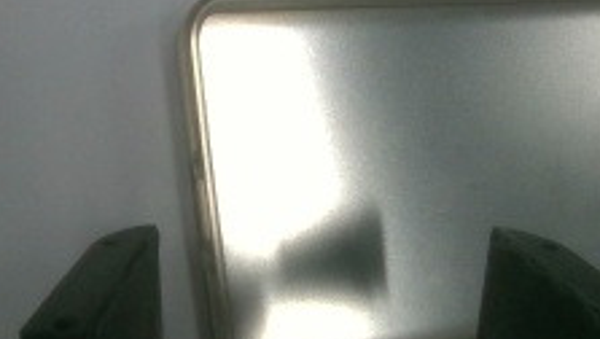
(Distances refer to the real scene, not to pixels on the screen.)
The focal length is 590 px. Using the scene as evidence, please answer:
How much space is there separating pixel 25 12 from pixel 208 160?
0.142 ft

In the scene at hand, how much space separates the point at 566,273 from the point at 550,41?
8.3cm

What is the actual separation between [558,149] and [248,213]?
0.08 m

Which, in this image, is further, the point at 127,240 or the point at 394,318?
the point at 394,318

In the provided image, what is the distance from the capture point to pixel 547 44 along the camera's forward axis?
0.15 metres

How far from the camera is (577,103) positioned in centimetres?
15.0

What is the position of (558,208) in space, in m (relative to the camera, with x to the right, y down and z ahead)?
(0.064, 0.010, 0.149)

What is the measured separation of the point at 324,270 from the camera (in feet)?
0.42

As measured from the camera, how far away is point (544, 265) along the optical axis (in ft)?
0.28

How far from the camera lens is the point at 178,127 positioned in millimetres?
117

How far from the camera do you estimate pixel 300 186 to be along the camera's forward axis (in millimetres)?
126

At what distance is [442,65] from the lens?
0.14m

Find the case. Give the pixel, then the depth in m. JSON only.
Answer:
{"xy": [491, 160], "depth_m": 0.142}

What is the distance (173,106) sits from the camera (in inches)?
4.60

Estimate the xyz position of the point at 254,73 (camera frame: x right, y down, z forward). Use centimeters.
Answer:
(-1.0, -1.9, 12.2)

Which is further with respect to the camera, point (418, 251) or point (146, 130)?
point (418, 251)

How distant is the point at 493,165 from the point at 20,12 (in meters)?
0.11

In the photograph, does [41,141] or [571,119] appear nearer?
[41,141]
